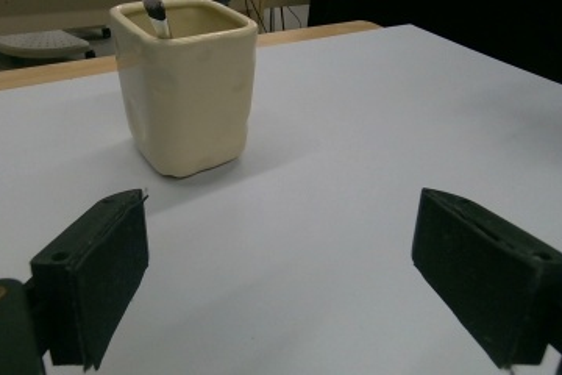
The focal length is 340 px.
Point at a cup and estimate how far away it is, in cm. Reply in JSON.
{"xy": [186, 74], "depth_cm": 20.3}
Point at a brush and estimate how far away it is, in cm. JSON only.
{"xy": [156, 19], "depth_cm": 17.6}
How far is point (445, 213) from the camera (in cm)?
8.3
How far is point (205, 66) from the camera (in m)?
0.207
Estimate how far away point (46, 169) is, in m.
0.262
